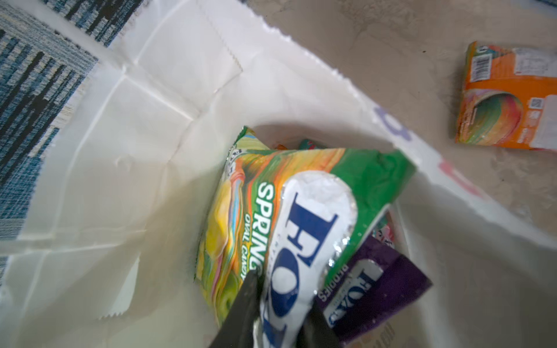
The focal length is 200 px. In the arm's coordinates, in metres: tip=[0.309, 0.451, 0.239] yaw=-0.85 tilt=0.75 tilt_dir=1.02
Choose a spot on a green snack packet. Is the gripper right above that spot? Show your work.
Green snack packet: pixel (301, 196)
Going straight down, the gripper lands at: (273, 283)
Offset right in the image: about 0.018 m
Offset up in the image: about 0.036 m
Image right, in the arm's axes = (cos(yaw), sin(yaw)) = (cos(-0.85), sin(-0.85)) = (0.660, -0.751)
Image up, in the arm's axes = (-sin(yaw), cos(yaw)) = (0.751, 0.660)
Move = offset right * image right + offset up * image up = 0.018 * (0.660, -0.751) + 0.036 * (0.751, 0.660) = (0.039, 0.010) m
Goal = tip + move = (0.309, 0.451) + (0.039, 0.010) = (0.348, 0.461) m
Distance to move = sqrt(0.039^2 + 0.010^2) = 0.040 m
Lined up (within 0.02 m)? 0.040 >= 0.02, so no
